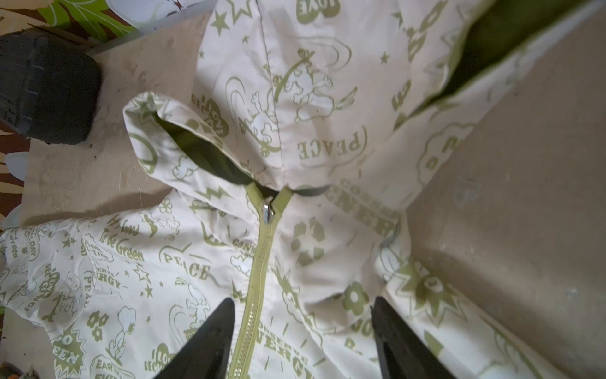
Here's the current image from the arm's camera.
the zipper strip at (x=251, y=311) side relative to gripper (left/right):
left
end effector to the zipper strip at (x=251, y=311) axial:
0.06 m
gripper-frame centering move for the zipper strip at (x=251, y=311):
left: 0.05 m, then down: 0.09 m
